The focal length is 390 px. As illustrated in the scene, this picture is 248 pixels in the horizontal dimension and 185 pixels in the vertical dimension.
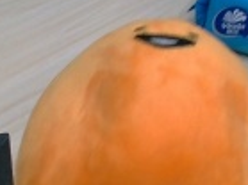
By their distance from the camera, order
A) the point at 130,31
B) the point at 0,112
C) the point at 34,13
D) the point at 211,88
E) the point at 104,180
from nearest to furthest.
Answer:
the point at 104,180
the point at 211,88
the point at 130,31
the point at 0,112
the point at 34,13

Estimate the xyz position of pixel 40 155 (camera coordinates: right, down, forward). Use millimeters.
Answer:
(-35, 26, 159)

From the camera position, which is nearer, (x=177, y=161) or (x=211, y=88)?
(x=177, y=161)

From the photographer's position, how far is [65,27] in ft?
1.287

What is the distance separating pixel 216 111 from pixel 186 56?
0.093 feet

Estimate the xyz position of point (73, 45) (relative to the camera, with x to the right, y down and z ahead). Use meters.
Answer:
(-0.047, -0.043, 0.368)

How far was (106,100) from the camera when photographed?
0.157 m

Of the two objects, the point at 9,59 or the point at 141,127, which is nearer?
the point at 141,127

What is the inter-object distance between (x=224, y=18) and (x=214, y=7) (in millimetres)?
12

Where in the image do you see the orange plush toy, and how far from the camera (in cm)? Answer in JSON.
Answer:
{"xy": [148, 152], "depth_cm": 14.0}

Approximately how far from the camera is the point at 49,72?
0.335 meters

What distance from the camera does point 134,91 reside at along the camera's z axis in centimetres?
15.3

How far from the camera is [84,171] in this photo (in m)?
0.145

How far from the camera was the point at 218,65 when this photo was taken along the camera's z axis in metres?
0.173

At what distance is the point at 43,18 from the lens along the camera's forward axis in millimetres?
405

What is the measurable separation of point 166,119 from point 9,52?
0.247 metres

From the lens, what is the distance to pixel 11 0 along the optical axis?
43.3 cm

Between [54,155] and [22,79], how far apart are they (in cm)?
18.5
